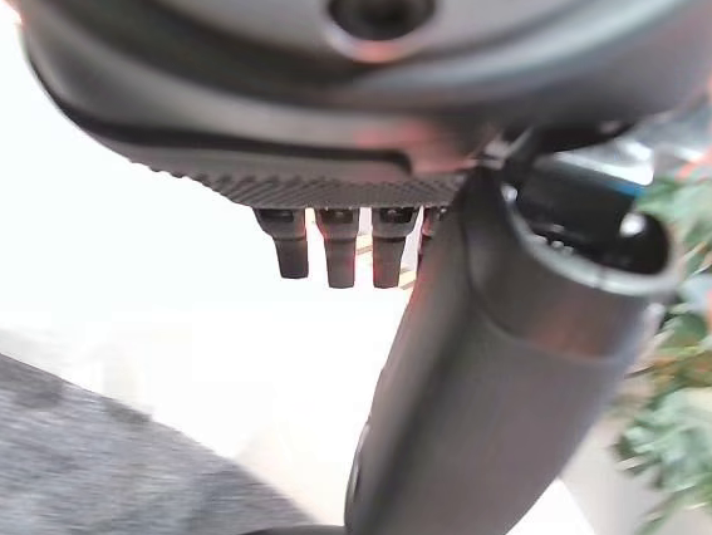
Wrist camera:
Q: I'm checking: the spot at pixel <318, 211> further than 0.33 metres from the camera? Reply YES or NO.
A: NO
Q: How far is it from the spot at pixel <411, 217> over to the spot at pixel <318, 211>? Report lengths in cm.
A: About 3.5 centimetres
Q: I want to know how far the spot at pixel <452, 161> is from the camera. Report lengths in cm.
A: About 6.2 centimetres
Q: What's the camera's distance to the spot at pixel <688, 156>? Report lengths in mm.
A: About 57 millimetres
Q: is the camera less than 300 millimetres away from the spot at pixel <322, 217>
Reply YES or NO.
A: YES
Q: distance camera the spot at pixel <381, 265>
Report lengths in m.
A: About 0.182 metres
